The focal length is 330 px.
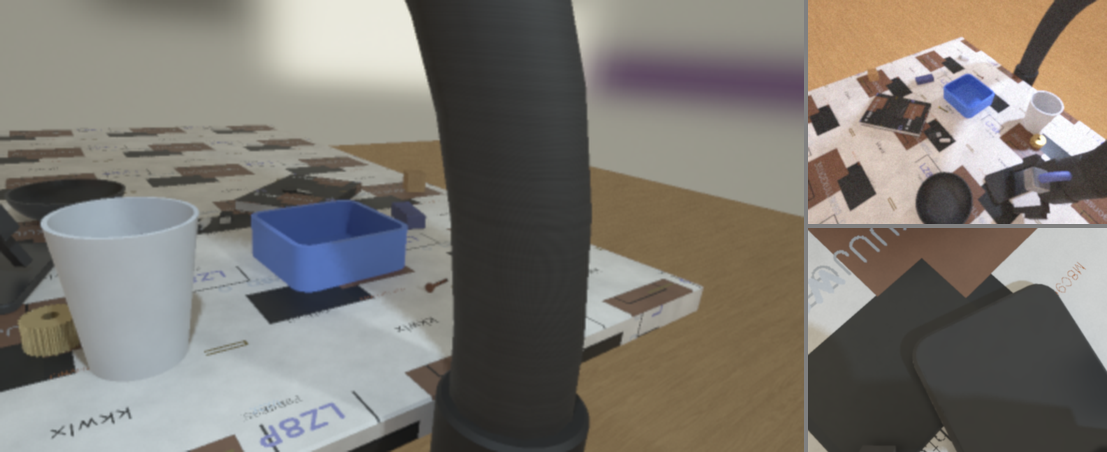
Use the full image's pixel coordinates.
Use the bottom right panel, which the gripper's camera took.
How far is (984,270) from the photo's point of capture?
150 mm

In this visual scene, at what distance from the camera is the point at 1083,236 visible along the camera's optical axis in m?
0.160

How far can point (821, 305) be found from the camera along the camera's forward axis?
5.45 inches

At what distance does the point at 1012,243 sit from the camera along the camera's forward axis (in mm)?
155

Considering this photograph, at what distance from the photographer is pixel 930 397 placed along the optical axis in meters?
0.127

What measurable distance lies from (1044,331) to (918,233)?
0.072 meters

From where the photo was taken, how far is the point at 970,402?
0.126 m

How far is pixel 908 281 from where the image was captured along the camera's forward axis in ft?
0.476

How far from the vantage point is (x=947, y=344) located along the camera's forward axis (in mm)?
131

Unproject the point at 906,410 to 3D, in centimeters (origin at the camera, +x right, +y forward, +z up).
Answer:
(-2.0, 13.1, -2.8)

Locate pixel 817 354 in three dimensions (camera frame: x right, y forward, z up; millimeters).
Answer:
(-56, 133, -6)

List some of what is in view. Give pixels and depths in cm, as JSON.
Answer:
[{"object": "phone", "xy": [1029, 400], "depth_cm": 12.9}]
